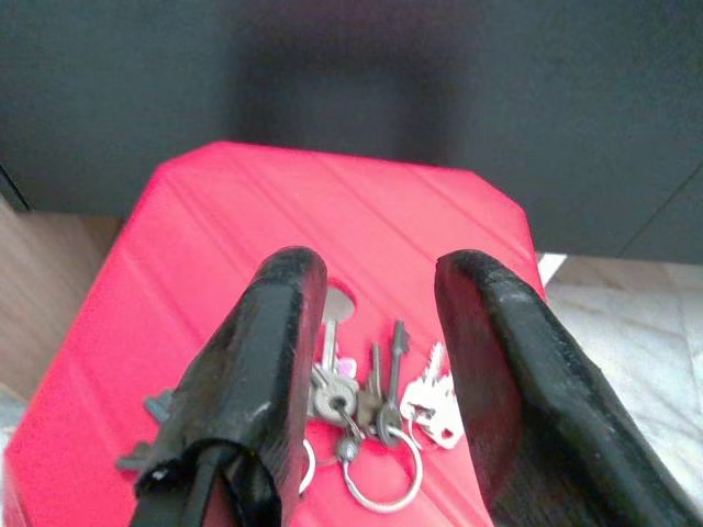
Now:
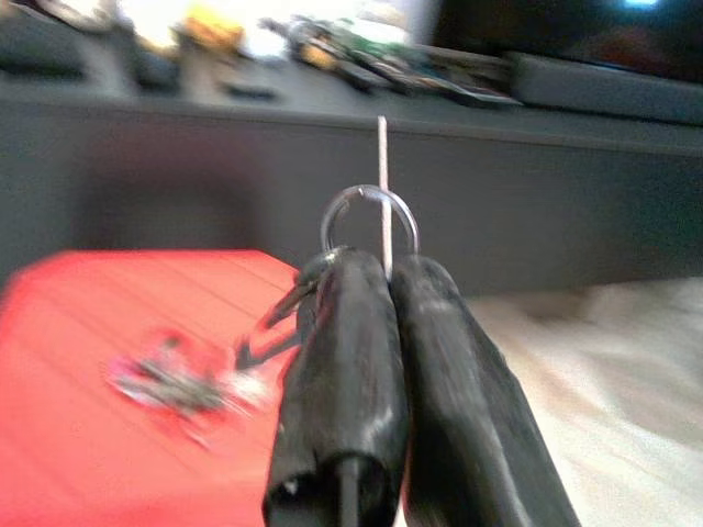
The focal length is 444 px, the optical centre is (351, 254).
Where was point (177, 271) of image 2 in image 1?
[349, 183]
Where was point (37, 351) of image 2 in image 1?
[165, 279]
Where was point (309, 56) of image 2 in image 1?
out of view
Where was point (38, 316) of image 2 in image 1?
[173, 226]
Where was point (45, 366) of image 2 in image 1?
[171, 303]
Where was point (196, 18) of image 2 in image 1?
out of view
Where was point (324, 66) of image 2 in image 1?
out of view
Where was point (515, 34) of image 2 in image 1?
out of view
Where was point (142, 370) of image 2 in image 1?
hidden
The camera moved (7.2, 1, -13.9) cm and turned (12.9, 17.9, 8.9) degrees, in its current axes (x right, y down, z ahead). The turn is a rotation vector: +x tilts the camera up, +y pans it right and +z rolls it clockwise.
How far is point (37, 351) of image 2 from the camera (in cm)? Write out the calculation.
Match in image 1: (165, 279)
Lens distortion: small
Without the rotation = (165, 279) rotated by (-12.9, -17.9, -8.9) degrees = (-29, 450)
Disparity in y = 450 - 351 = 99 px
Pixels from centre = 450 - 254 = 196 px
Depth = (focal length × move down - pixels from centre × move ahead) / disparity = (444 × 1 - 196 × (-13.9)) / 99 = (444 - (-2724.4)) / 99 = 3168.4 / 99 = 32.0 cm
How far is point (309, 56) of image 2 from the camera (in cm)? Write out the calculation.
Match in image 1: out of view, so can't triangulate
Depth by eye ≈ 75.3 cm
